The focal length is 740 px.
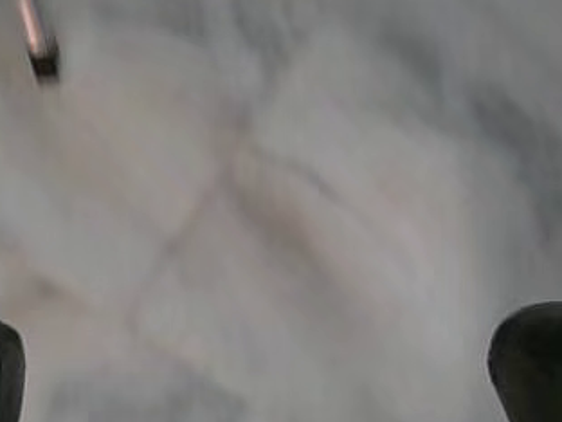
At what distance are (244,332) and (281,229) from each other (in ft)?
0.322

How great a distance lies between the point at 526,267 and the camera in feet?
2.176

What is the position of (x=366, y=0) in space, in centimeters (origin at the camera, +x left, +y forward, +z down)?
(-7.7, 71.4, -19.1)

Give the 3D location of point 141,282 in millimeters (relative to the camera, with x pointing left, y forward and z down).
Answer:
(125, 652, 64)

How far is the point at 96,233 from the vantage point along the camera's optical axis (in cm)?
66.0

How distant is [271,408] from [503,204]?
0.273m

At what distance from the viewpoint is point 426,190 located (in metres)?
0.676

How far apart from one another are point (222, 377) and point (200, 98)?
0.839ft

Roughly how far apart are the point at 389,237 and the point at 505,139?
0.135m

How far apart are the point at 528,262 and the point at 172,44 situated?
14.84 inches

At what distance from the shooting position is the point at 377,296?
0.655 metres

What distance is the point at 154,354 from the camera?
63.8cm

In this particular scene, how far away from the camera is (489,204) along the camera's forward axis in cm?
67.5

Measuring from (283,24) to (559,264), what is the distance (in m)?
0.327

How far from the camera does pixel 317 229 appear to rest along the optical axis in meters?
0.667

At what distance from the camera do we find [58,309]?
64.4 centimetres

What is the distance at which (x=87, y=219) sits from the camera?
26.08 inches

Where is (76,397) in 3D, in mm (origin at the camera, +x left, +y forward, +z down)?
(181, 628, 165)
